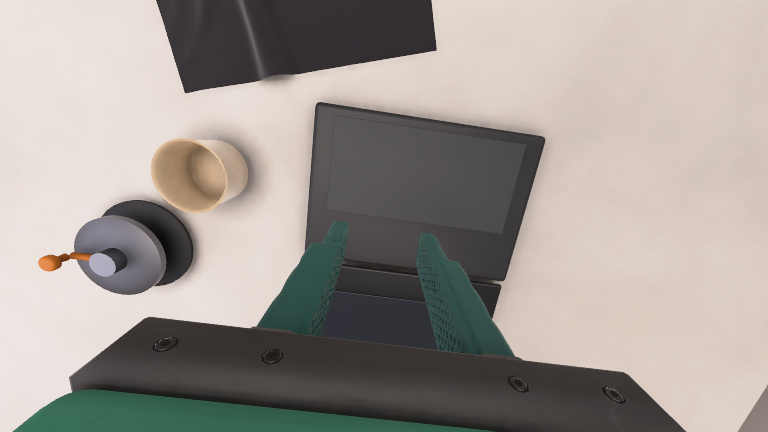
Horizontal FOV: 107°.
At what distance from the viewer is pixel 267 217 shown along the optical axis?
46.9 centimetres

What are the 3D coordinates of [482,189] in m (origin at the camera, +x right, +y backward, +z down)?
(0.149, -0.431, -0.040)

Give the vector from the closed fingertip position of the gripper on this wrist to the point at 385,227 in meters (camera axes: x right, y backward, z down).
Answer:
(0.003, -0.243, -0.001)

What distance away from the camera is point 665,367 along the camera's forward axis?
1.826 feet

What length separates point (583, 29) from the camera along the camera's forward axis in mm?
396

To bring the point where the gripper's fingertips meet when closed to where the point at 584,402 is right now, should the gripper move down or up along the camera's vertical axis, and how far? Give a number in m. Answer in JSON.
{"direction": "down", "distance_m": 0.024}

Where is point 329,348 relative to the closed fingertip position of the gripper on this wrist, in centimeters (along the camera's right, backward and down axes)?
(-1.3, 13.7, 1.3)

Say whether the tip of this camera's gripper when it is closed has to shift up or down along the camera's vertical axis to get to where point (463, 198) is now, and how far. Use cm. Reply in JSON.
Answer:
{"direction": "up", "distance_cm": 4.6}

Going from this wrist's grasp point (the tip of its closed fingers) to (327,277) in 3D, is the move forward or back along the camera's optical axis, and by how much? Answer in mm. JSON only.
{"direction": "back", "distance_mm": 82}

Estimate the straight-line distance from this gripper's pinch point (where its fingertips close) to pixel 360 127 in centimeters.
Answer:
24.8

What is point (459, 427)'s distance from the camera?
57 millimetres

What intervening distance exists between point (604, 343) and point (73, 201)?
96.0 cm

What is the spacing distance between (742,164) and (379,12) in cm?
60.6

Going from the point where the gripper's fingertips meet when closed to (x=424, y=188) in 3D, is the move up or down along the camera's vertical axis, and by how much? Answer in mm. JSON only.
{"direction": "up", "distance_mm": 61}

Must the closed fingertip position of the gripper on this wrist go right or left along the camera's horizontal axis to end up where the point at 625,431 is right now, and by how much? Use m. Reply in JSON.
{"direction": "right", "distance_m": 0.052}

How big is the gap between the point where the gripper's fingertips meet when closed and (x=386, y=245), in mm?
253

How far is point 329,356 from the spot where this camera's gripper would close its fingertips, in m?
0.140

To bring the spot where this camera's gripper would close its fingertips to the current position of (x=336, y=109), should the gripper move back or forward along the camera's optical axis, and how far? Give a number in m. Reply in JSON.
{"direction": "forward", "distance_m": 0.194}

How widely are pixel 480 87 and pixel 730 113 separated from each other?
1.248ft

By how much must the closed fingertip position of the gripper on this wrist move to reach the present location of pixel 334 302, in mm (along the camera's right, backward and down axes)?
(-81, -263, 123)
